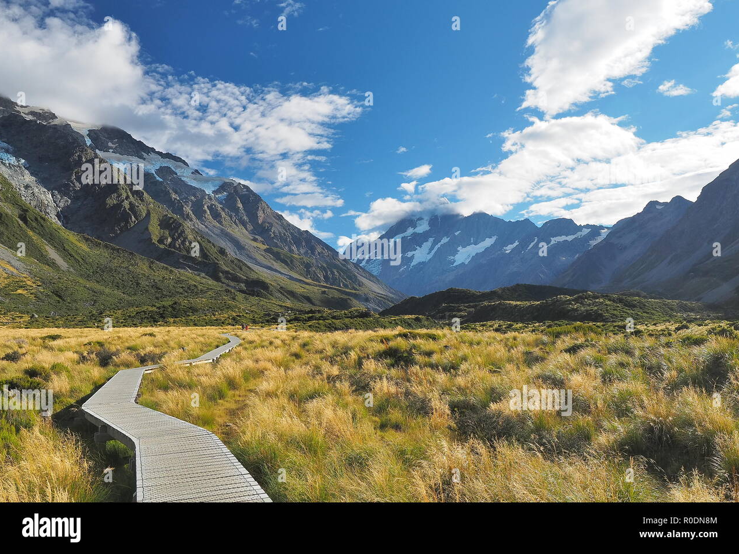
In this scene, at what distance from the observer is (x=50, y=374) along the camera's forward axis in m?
12.3

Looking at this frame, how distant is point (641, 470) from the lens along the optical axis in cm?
473

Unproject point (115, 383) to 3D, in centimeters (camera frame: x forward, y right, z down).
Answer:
(1100, -764, 321)

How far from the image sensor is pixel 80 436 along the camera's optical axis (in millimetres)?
7332

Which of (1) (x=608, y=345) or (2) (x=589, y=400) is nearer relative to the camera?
(2) (x=589, y=400)

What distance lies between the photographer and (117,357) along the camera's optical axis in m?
16.8

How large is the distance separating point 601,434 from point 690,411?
1.42m

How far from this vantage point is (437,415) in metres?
7.33

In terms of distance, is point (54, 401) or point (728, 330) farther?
point (728, 330)

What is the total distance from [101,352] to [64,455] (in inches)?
571

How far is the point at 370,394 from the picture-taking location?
8903 millimetres

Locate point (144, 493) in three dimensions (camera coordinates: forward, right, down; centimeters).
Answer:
(417, -258, 248)

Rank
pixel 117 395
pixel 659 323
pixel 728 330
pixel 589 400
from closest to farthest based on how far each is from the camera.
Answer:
pixel 589 400 < pixel 117 395 < pixel 728 330 < pixel 659 323

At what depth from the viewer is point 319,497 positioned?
14.2 ft

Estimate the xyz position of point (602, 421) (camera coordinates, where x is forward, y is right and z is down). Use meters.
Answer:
(6.34, 4.04, 2.52)

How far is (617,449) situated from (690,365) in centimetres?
533

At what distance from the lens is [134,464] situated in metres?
5.54

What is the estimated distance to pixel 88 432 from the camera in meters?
7.84

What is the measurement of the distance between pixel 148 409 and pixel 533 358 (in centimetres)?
1114

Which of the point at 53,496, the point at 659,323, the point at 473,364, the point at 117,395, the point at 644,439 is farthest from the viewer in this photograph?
the point at 659,323

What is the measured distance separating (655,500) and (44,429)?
993 cm

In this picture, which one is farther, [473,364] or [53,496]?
[473,364]

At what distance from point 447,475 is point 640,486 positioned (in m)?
2.17
